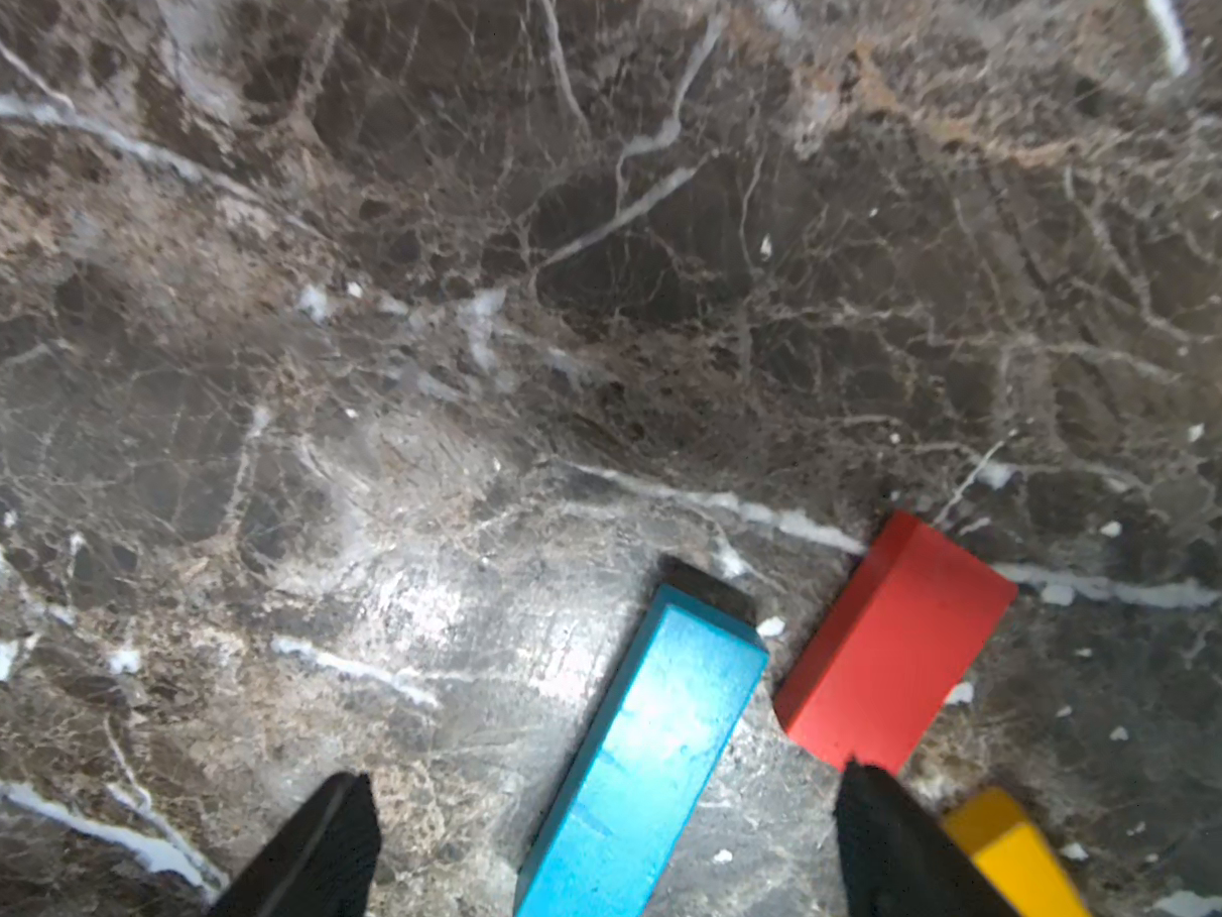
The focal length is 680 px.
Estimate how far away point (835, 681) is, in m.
0.168
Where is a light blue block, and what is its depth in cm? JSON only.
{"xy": [689, 672], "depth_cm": 16.8}
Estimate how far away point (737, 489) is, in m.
0.178
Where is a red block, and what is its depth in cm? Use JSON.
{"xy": [897, 643], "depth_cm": 16.6}
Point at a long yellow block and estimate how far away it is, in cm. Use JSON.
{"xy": [991, 827], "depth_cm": 18.0}
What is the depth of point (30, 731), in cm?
18.6
